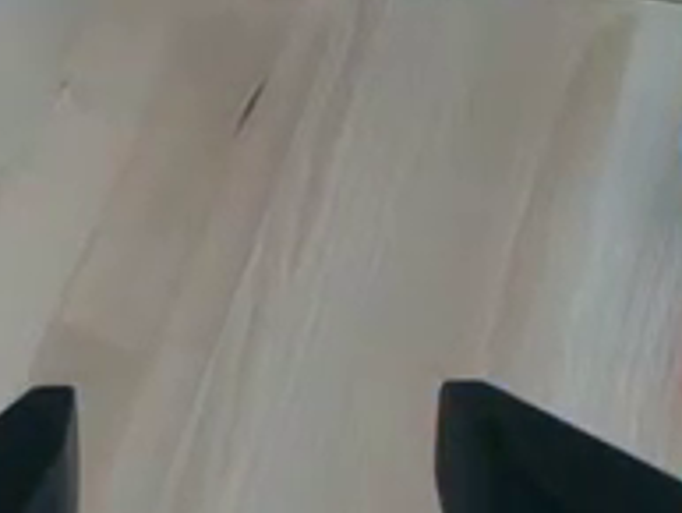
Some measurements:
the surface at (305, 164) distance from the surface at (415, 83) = 56 mm.
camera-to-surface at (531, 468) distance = 90 mm.
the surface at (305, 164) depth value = 436 mm.
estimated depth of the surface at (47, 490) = 82 mm.
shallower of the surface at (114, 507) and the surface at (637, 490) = The surface at (637, 490).
